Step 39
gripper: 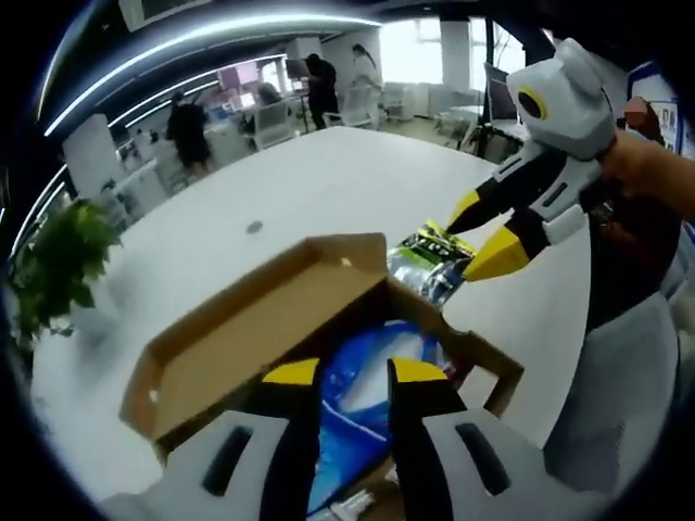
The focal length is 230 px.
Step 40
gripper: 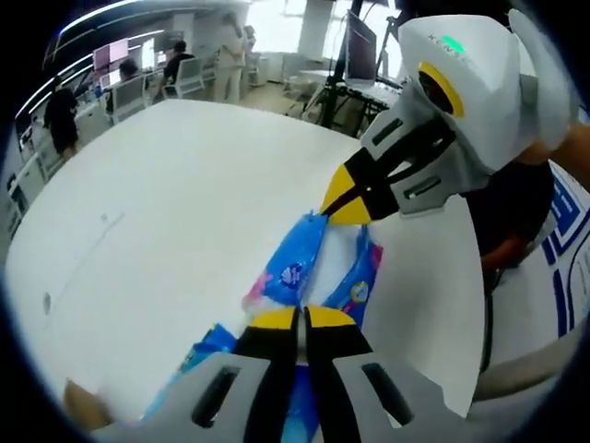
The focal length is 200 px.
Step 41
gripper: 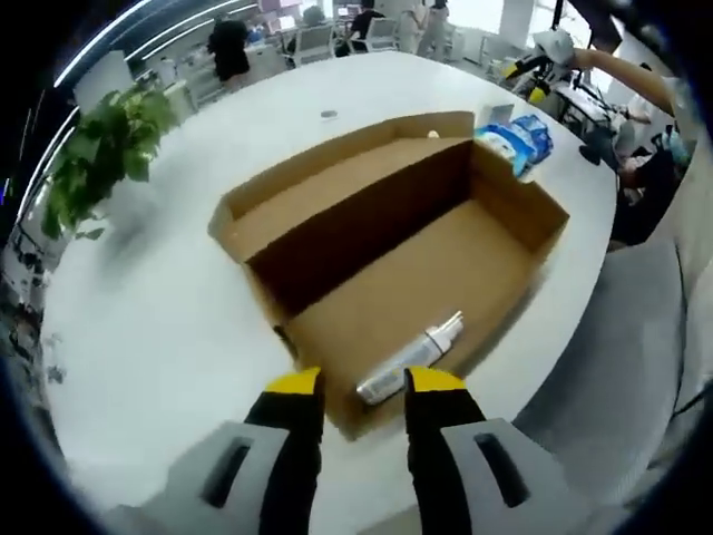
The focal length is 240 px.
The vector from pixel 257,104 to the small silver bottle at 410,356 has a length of 29.3 inches.
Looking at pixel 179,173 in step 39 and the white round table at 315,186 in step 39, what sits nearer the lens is the white round table at 315,186 in step 39.
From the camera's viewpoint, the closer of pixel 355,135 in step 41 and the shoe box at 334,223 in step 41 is the shoe box at 334,223 in step 41.
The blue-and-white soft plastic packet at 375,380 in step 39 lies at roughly 7.1 inches from the camera.
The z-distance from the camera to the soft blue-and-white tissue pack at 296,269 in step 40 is 5.5 inches.
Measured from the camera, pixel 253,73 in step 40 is 130.2 inches away.
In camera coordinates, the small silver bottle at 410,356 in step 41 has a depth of 7.4 inches.
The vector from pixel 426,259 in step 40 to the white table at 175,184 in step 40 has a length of 15.4 inches.
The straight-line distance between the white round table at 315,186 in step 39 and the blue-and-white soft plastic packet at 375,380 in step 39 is 18.9 inches.
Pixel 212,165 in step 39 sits 86.8 inches from the camera.
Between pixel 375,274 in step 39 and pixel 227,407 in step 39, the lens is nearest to pixel 227,407 in step 39.
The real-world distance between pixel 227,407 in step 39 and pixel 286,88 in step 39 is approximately 161.3 inches.
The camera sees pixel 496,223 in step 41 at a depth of 11.2 inches.
